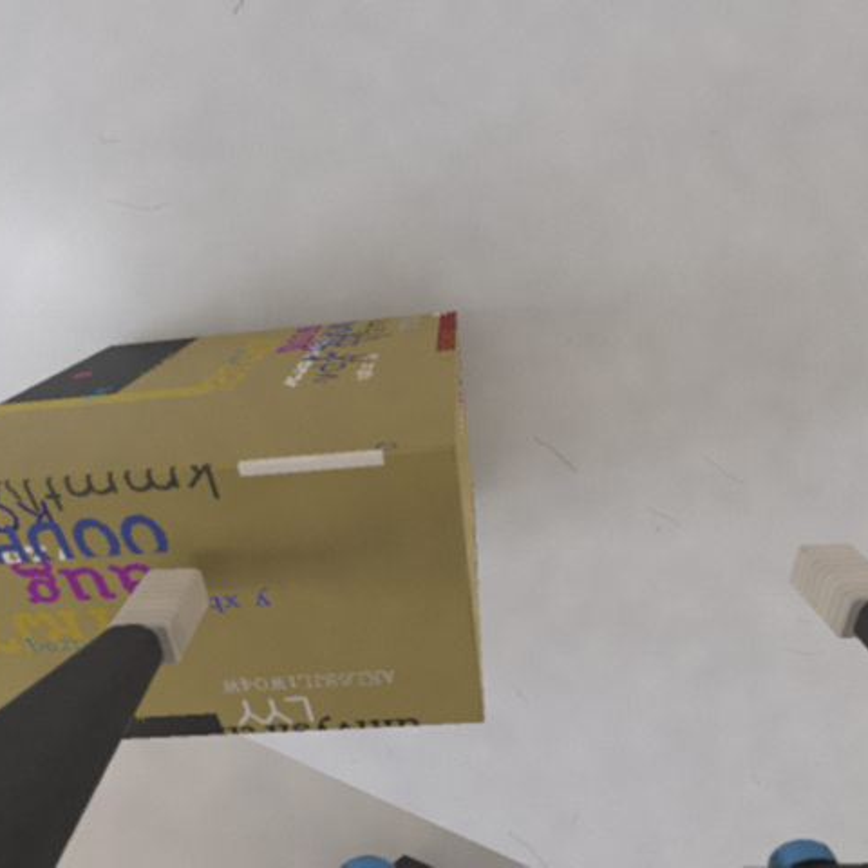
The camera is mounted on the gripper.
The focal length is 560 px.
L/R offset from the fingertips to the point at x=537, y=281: 2 cm right
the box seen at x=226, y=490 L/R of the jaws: left
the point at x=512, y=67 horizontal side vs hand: right
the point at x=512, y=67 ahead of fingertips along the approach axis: 10 cm
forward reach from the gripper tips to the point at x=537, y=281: 10 cm
